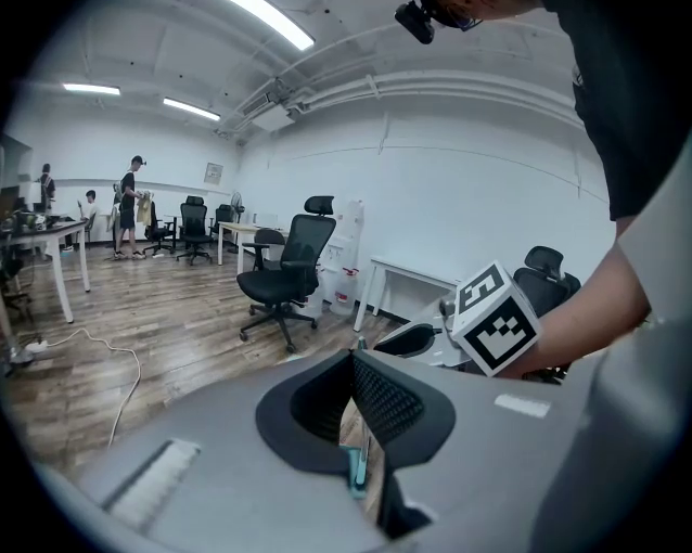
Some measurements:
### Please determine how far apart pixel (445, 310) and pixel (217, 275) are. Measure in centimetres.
271.6

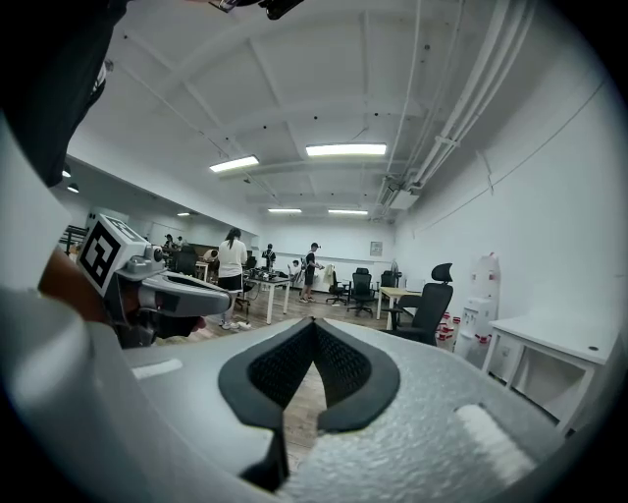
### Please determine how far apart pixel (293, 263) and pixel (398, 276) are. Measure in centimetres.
380.5

